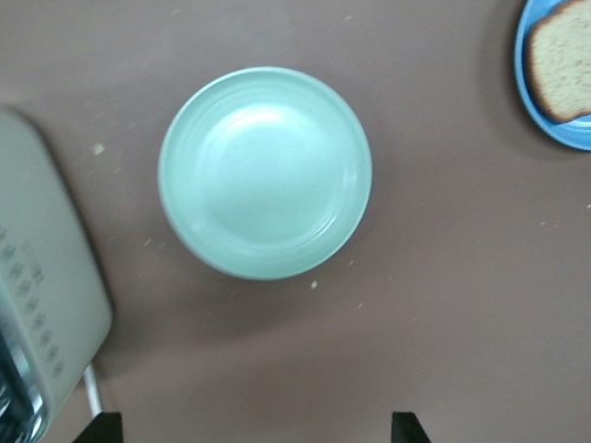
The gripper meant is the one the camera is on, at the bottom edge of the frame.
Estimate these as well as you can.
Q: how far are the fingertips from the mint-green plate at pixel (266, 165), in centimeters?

31.5cm

